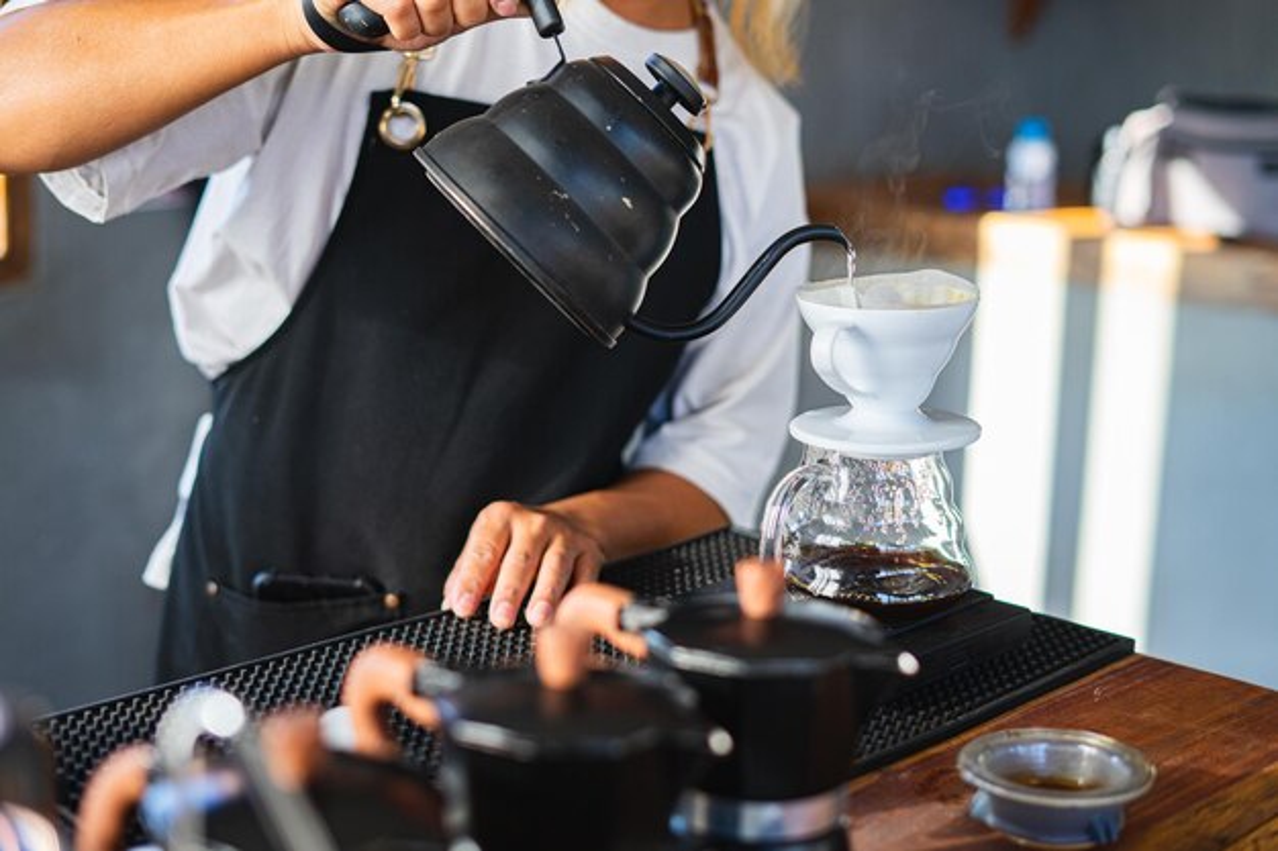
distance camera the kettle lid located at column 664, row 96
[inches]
63.7 in
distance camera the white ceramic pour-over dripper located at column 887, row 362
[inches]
64.3 in
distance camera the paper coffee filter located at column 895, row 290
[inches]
67.7 in
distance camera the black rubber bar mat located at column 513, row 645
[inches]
67.9 in
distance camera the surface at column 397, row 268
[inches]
79.6 in
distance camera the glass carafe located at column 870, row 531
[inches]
67.8 in
